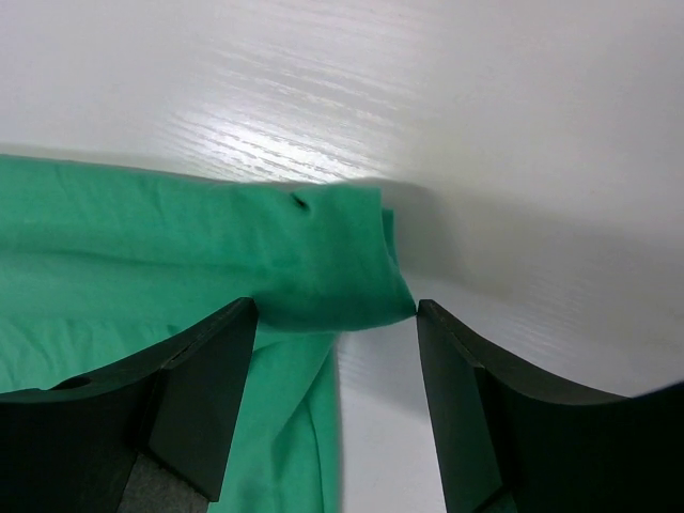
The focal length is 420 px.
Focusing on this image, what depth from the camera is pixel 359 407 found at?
0.614 feet

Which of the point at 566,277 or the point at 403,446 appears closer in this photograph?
the point at 566,277

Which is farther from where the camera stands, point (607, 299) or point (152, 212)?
point (152, 212)

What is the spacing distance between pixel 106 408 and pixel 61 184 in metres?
0.171

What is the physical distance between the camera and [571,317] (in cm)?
15.5

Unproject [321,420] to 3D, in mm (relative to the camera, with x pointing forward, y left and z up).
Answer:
(191, 14, -76)

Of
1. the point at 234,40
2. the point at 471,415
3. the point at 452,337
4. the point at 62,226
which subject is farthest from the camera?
the point at 62,226

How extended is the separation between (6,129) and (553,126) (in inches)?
9.89

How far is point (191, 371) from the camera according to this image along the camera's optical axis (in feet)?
0.300

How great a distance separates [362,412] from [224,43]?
0.547 ft

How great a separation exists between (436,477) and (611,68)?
0.173 m

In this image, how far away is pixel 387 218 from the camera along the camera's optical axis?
0.158m

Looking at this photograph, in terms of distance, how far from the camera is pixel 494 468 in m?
0.069

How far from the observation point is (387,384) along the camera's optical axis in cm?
18.1

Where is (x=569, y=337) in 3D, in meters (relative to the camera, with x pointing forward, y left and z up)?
(0.156, -0.082, -0.031)

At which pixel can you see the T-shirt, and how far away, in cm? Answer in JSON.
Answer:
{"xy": [160, 257], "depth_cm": 18.2}

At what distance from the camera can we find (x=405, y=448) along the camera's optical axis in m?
0.186

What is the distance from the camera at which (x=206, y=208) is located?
17.0 centimetres
